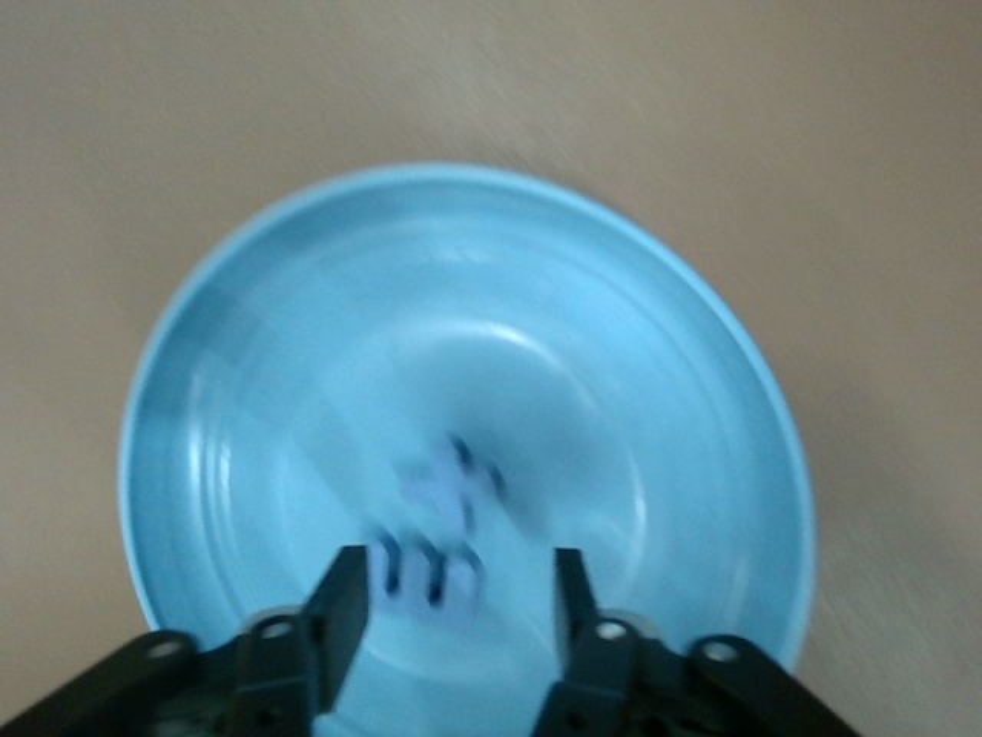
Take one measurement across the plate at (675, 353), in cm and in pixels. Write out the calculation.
Real size ~ 19.4 cm
Edge pixels: (120, 450), (801, 450)
Apparent size = 801 - 120 = 681 px
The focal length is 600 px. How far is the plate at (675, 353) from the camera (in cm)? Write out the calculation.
Depth = focal length * real size / apparent size = 600 * 19.4 / 681 = 17.1 cm
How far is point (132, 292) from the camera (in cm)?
20.4
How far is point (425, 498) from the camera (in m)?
0.186
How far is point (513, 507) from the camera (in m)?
0.181
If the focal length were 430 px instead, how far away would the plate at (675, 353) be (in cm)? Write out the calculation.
Depth = focal length * real size / apparent size = 430 * 19.4 / 681 = 12.2 cm
